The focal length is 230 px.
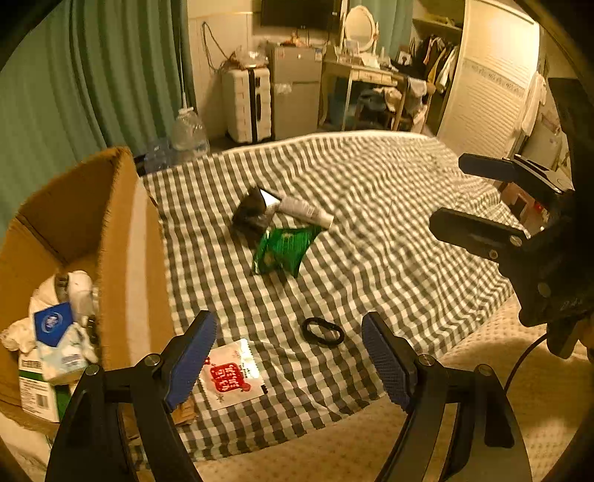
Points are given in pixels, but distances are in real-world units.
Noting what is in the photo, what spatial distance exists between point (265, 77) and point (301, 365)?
1615 millimetres

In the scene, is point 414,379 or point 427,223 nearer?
point 414,379

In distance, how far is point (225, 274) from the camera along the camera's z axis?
0.892 ft

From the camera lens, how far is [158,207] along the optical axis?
0.314m

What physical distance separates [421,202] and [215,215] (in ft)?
1.182

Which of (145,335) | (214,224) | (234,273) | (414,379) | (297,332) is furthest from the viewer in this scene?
(214,224)

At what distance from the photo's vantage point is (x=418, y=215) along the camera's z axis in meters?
0.344

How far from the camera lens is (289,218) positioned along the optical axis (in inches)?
12.81

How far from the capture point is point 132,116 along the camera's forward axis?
1257 mm

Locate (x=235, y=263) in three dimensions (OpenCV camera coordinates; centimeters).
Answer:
(-6.5, 1.2, 28.2)

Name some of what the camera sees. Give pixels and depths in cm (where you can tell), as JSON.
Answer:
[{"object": "white tube", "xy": [306, 211], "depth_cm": 32.1}, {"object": "green packet", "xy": [283, 248], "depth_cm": 26.0}, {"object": "black ring", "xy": [322, 330]}]

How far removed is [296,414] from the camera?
0.591ft

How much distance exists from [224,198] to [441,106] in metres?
2.541

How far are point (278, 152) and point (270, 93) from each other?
1.319 m

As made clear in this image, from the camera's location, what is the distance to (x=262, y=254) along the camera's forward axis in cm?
27.7

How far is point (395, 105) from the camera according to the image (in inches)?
48.21

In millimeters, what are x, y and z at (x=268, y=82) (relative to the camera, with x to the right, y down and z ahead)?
(-125, -1154, 1217)

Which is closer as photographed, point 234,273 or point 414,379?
point 414,379
